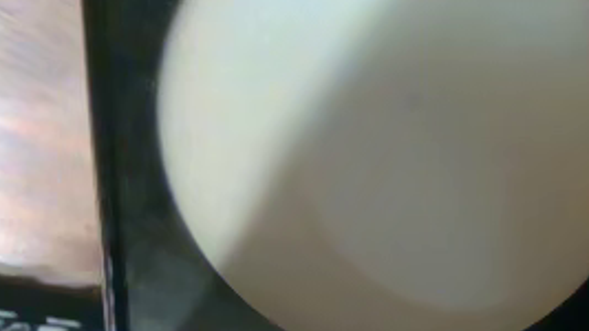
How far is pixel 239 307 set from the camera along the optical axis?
8.7 cm

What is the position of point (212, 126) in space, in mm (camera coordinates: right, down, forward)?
(-9, -4, 86)

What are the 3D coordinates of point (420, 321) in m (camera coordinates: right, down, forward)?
(0.015, 0.019, 0.084)

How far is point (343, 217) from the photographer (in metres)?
0.084

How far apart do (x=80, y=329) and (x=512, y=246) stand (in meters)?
0.491

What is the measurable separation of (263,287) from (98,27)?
35 mm

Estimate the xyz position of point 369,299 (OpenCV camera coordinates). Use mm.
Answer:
(9, 16, 85)

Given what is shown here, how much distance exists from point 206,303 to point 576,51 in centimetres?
5.2

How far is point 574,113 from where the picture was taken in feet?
0.259

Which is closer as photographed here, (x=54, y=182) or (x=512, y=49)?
(x=512, y=49)

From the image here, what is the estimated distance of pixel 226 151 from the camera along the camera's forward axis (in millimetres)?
86

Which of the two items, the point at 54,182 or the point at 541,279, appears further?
the point at 54,182

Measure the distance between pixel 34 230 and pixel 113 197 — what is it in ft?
1.173

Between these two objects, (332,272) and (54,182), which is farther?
(54,182)

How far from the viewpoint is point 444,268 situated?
0.083m

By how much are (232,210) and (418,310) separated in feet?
0.082

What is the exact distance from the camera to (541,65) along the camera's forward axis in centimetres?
7.9

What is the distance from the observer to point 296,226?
0.085 metres

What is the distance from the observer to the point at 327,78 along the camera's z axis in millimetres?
83

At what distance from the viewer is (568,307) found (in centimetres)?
8.1
